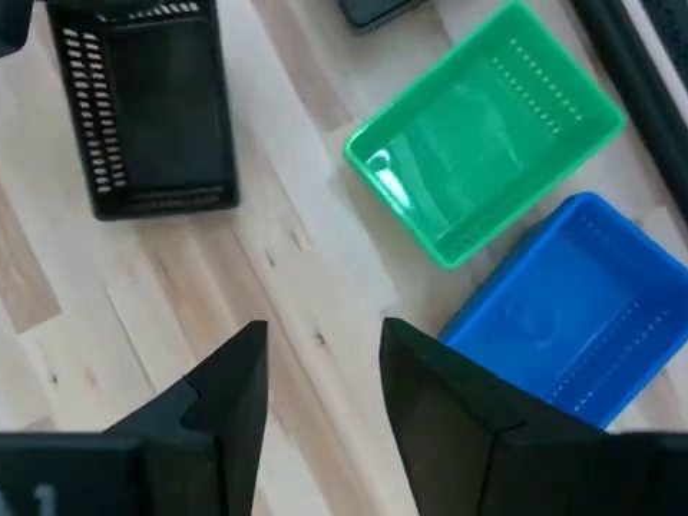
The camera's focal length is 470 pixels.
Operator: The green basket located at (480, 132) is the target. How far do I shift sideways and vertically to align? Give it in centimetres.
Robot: 15 centimeters right and 2 centimeters up, then it's aligned.
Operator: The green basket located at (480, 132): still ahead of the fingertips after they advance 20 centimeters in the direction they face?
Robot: Yes.
